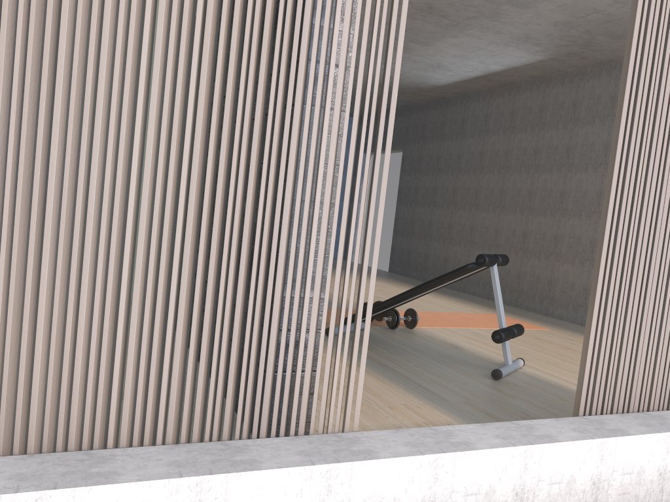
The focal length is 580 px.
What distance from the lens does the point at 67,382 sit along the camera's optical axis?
55.1 inches

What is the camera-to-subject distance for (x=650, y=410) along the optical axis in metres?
2.33

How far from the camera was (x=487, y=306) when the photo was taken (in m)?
6.78

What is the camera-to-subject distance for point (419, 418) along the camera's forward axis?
2683 millimetres

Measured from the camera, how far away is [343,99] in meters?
2.17

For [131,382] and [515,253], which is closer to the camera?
[131,382]

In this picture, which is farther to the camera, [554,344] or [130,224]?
[554,344]

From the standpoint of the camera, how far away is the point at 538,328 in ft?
18.4

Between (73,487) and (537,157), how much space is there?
6.56 meters

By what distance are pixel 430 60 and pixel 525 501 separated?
5772 mm

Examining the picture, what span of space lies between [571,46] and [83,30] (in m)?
5.40

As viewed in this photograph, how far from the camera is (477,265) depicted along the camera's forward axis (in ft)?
12.2

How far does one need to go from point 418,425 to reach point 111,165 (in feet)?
5.92

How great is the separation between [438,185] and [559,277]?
2.71m

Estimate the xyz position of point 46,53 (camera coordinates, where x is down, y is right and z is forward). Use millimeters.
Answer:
(-444, -650, 1306)

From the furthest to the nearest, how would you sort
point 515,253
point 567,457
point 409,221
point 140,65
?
point 409,221
point 515,253
point 567,457
point 140,65

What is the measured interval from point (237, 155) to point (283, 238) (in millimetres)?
258

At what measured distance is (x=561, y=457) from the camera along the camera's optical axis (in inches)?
72.6

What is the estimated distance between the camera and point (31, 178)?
1344 millimetres

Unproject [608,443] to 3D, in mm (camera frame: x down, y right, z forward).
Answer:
(641, 909, 1931)

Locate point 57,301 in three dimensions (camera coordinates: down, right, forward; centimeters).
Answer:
(12, -66, 137)

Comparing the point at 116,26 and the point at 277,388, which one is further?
the point at 277,388

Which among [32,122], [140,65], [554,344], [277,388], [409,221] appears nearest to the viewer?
[32,122]
